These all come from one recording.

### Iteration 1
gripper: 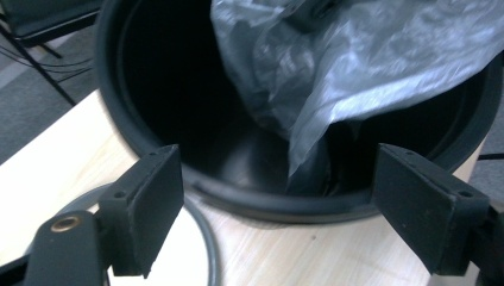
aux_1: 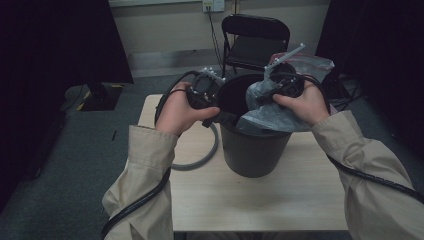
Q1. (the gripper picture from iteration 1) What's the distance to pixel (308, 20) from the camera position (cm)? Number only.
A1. 17.6


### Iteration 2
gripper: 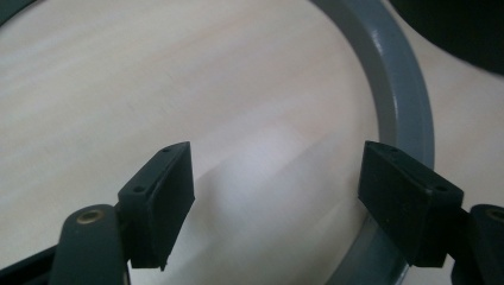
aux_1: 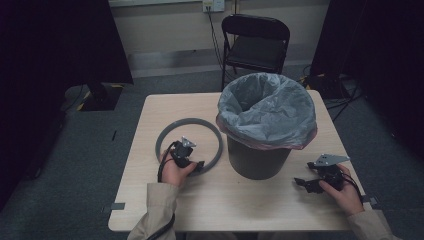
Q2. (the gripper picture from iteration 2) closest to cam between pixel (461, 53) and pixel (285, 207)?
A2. pixel (285, 207)

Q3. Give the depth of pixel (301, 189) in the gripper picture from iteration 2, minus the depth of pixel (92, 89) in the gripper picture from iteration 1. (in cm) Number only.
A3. -112.8

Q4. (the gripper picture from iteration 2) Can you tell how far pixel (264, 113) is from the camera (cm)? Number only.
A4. 13.0

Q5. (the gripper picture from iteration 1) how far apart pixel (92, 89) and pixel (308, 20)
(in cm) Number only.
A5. 135.5

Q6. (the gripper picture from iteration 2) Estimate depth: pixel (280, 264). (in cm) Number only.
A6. 10.6

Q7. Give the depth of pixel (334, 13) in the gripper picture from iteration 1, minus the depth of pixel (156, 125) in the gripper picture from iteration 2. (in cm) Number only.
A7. 3.9

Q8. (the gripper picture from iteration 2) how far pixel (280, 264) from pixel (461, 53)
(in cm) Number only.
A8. 14.6

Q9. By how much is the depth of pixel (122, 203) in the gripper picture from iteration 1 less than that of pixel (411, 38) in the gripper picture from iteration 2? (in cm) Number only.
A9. 8.2

